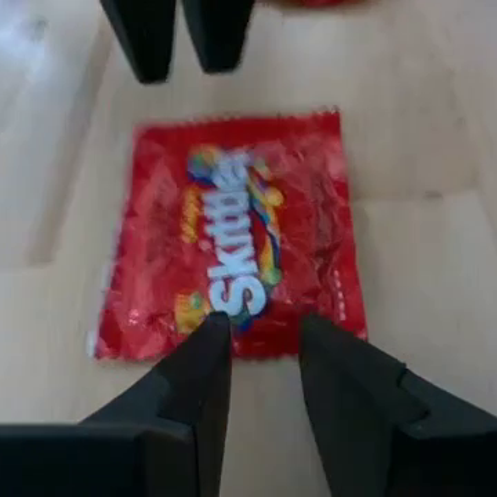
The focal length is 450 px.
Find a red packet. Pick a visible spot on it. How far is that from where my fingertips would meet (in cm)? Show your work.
Where the fingertips would meet: pixel (266, 331), depth ~ 11.0 cm
Red packet: pixel (238, 247), depth ~ 12.4 cm
Forward = object depth - fingertip depth = 12.4 - 11.0 = 1.4 cm
Right of the fingertips ~ -0.6 cm
Down from the fingertips ~ -2.1 cm
Total distance = sqrt(forward**2 + right**2 + down**2) = sqrt(1.4**2 + (-0.6)**2 + (-2.1)**2) = 2.6 cm
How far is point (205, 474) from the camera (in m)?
0.067
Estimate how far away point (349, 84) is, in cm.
16.0
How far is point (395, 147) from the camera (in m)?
0.141
